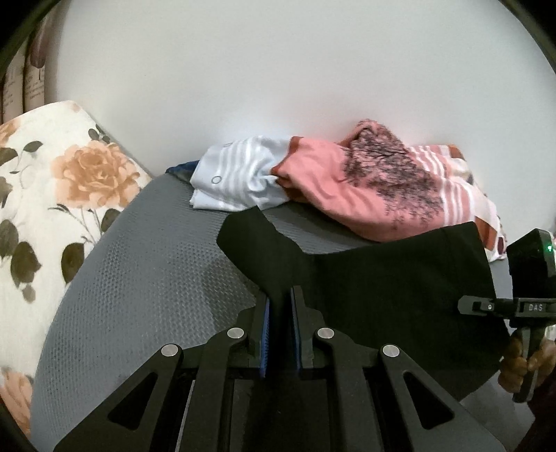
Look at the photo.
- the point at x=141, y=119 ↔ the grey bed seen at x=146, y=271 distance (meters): 0.335
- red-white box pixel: Can't see any red-white box
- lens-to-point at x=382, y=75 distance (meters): 0.272
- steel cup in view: No
